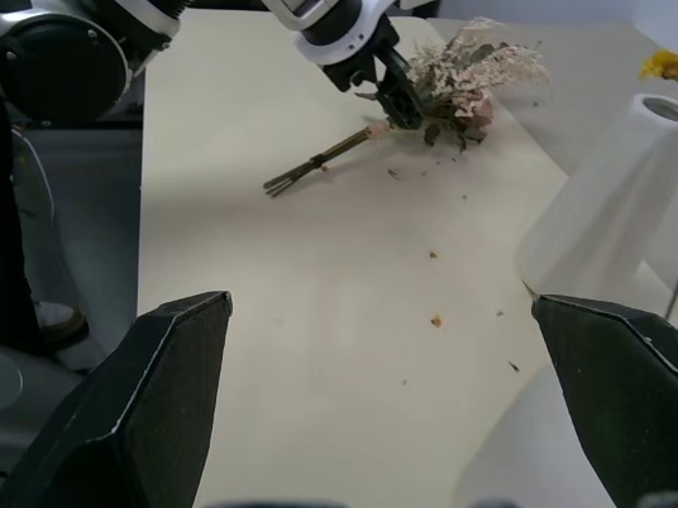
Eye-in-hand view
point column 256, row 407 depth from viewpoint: 0.28 metres.
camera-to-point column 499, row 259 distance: 0.40 metres.
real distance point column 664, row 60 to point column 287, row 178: 0.27 metres.
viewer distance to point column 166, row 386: 0.07 metres.
